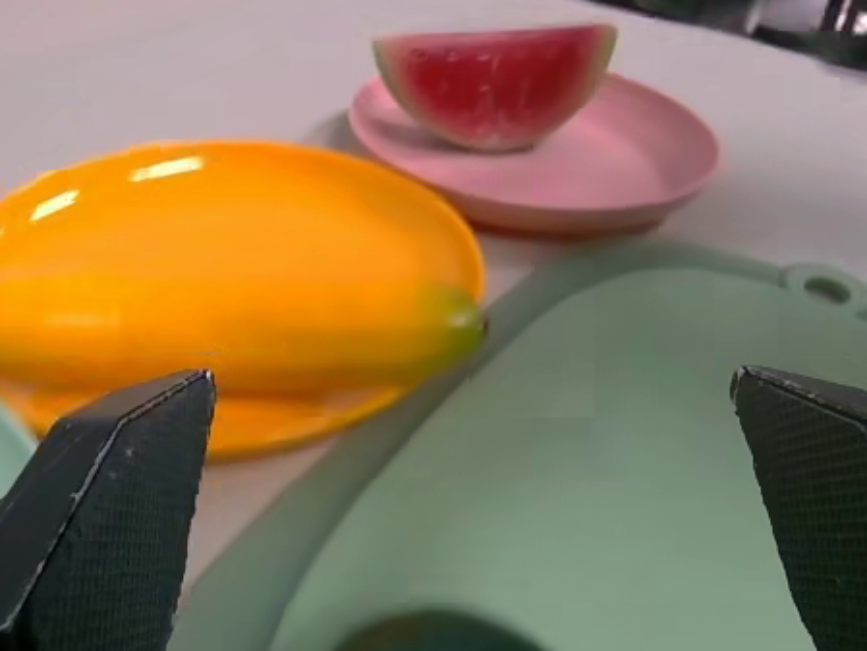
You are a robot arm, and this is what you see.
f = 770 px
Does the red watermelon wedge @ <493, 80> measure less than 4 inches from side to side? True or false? True
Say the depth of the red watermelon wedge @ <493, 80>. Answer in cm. Approx. 37.8 centimetres
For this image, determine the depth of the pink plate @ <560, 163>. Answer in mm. Approx. 404 millimetres
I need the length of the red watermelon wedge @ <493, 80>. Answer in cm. Approx. 10.7 centimetres
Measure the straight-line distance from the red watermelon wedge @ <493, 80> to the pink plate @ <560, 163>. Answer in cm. Approx. 5.9 centimetres
